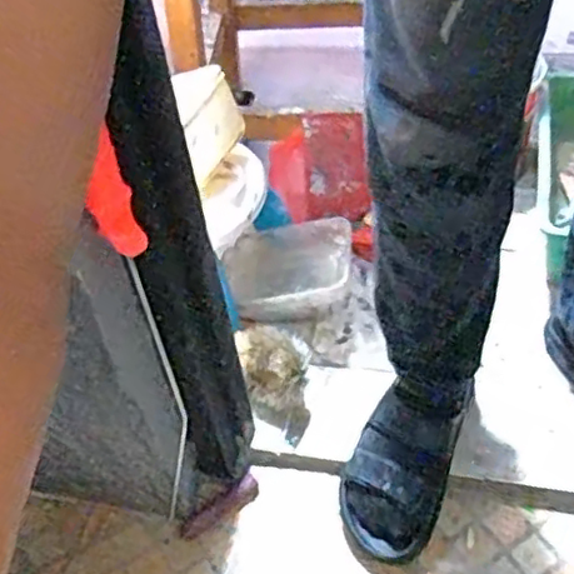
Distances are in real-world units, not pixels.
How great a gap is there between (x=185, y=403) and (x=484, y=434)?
15.72 inches

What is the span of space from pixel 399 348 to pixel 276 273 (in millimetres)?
305

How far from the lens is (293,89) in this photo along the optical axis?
5.245 feet

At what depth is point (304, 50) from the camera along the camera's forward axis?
5.117 ft

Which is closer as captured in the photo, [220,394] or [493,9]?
[493,9]

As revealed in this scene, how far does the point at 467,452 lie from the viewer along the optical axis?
0.923 meters

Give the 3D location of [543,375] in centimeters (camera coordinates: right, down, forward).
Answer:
(34.5, 12.0, 102.0)

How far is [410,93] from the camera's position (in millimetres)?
625

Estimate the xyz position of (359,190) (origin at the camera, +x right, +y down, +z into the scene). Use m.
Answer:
(0.114, -0.151, 1.200)

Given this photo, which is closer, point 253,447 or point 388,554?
point 388,554

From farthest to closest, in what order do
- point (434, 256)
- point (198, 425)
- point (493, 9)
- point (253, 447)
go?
point (253, 447) > point (198, 425) > point (434, 256) > point (493, 9)

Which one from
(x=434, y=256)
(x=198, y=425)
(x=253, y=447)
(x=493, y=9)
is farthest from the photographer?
(x=253, y=447)

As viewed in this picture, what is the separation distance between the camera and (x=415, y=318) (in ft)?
2.674

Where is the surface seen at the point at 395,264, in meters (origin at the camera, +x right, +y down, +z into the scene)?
(0.114, -0.023, 0.795)

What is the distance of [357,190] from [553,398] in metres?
0.432

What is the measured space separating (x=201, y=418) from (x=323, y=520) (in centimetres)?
21.8

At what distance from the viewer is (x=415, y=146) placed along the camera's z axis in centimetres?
65.8

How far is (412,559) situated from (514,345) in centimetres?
33.7

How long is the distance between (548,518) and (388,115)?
0.537 meters

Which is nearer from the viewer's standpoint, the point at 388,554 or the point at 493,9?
the point at 493,9

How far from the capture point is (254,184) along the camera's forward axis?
101.1 cm

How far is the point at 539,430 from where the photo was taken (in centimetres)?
97.3

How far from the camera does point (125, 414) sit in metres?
0.804
